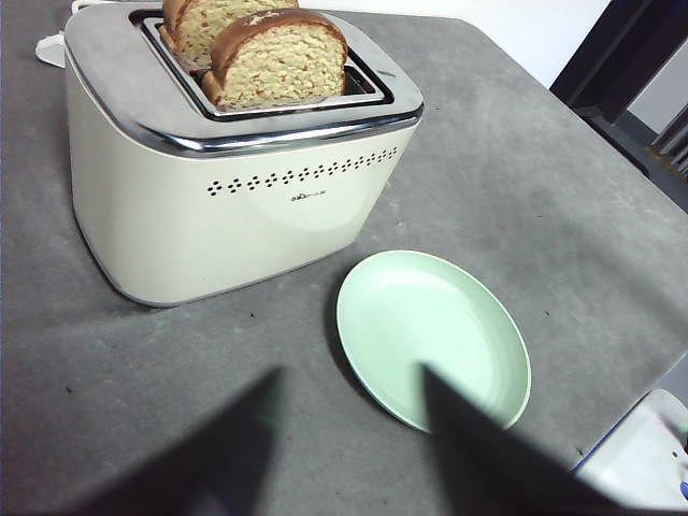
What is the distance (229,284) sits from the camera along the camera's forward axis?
1.347 ft

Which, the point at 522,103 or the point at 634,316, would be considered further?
the point at 522,103

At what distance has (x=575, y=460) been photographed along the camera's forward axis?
18.15 inches

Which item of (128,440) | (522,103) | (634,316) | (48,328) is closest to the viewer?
(128,440)

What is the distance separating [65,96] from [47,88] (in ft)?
0.06

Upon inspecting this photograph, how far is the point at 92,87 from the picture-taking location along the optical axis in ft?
0.93

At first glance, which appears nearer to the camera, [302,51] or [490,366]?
[302,51]

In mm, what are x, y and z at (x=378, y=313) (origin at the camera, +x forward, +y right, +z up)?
(475, 26, -54)

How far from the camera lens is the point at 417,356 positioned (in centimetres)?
45.8

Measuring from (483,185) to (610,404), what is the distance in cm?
33.6

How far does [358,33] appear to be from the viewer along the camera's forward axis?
43.8cm

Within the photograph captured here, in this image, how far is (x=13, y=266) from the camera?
0.38m

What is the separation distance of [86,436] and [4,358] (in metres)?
0.08

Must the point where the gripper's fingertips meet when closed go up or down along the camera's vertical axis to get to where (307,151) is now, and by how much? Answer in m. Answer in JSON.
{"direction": "up", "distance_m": 0.102}

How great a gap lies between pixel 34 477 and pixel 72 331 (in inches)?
4.13

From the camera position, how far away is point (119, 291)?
0.38m

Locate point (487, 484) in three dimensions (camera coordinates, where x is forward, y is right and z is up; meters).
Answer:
(0.074, 0.021, -0.034)

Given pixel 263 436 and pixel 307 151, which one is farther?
pixel 307 151

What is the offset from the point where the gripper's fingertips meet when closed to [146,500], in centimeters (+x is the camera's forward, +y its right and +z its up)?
(-5.4, -3.0, -0.4)

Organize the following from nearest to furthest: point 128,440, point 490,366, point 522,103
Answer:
point 128,440
point 490,366
point 522,103

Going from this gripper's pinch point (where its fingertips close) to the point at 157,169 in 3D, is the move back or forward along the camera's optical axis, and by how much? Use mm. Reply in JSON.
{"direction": "forward", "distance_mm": 158}

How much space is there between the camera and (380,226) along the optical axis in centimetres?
57.6

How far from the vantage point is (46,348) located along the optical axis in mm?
354

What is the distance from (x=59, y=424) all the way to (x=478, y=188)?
575mm

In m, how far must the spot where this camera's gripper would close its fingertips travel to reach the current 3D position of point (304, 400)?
0.29

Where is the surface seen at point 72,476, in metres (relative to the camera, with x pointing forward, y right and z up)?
(0.310, -0.177, -0.138)

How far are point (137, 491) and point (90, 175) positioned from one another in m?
0.32
